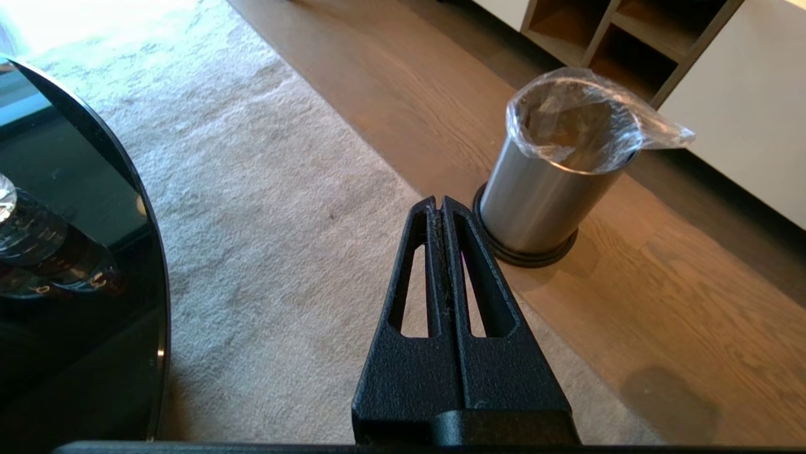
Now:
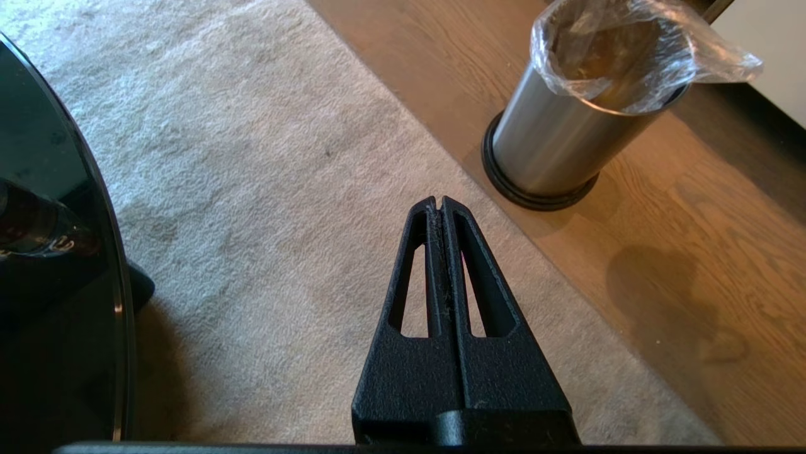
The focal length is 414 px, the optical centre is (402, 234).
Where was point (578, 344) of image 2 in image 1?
[569, 393]
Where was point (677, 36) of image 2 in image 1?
[625, 114]
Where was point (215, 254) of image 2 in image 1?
[223, 307]
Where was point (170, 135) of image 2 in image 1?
[190, 200]
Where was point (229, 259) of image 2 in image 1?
[236, 311]
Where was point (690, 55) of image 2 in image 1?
[637, 128]
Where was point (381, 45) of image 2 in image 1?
[381, 126]
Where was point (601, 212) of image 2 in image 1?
[582, 268]
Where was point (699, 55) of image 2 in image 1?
[644, 128]
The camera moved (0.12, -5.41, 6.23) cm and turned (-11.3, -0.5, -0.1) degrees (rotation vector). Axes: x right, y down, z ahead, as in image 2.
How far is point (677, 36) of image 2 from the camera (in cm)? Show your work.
Match in image 1: (625, 114)
Lens distortion: small
Without the rotation = (625, 114) rotated by (11.3, 0.5, 0.1) degrees = (649, 18)
Parallax in x = 649 - 677 = -28 px
Pixels from centre = 649 - 402 = 247 px
Depth = (focal length × move right - pixels from centre × move ahead) / parallax = (414 × 0.12 - 247 × 6.23) / (-28) = (49.68 - 1538.81) / (-28) = -1489.13 / (-28) = 53.2 cm
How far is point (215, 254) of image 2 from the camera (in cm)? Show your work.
Match in image 1: (223, 307)
Lens distortion: small
Without the rotation = (223, 307) rotated by (11.3, 0.5, 0.1) degrees = (230, 224)
Parallax in y = 224 - 254 = -30 px
Pixels from centre = 224 - 234 = -10 px
Depth = (focal length × move down - pixels from centre × move ahead) / parallax = (414 × (-5.41) - (-10) × 6.23) / (-30) = (-2239.74 - (-62.3)) / (-30) = -2177.44 / (-30) = 72.6 cm
